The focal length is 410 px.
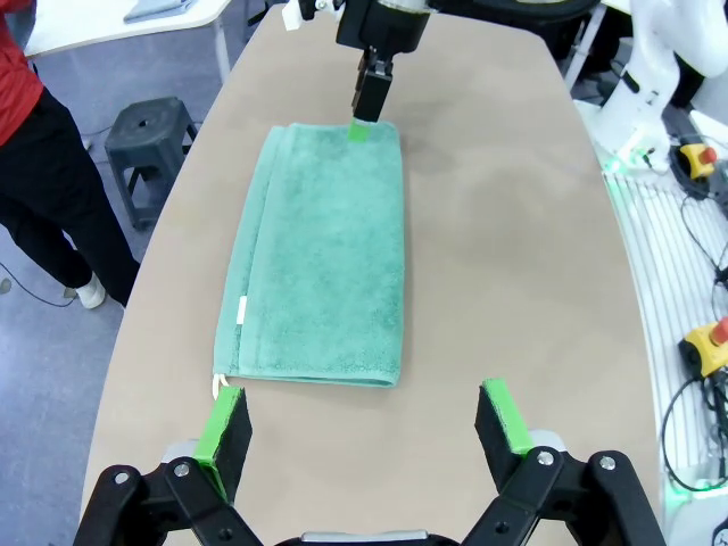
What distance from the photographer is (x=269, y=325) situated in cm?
40.0

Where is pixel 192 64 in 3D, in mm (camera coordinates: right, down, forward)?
(-1001, -1269, 2056)

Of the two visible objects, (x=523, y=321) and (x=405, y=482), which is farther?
(x=523, y=321)

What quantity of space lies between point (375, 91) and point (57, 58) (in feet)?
10.829

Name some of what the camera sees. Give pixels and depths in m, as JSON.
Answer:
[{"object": "towel", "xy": [324, 256], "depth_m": 0.441}, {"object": "stool", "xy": [154, 126], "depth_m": 1.201}]

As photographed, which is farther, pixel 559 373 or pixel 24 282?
pixel 24 282

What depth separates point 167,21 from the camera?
28.88 inches

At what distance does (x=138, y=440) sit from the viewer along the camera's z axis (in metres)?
0.334

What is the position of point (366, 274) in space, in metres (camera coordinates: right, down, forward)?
(0.004, -0.005, 0.430)

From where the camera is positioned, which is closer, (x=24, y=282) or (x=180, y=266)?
(x=180, y=266)

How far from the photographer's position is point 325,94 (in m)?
0.582

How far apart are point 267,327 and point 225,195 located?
185mm

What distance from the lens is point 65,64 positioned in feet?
6.976

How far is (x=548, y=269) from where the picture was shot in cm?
45.2

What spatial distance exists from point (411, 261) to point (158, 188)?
4.828 feet

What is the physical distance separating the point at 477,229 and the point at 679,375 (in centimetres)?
46.2

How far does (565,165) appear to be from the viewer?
542mm

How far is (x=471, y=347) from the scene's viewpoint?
0.401 m
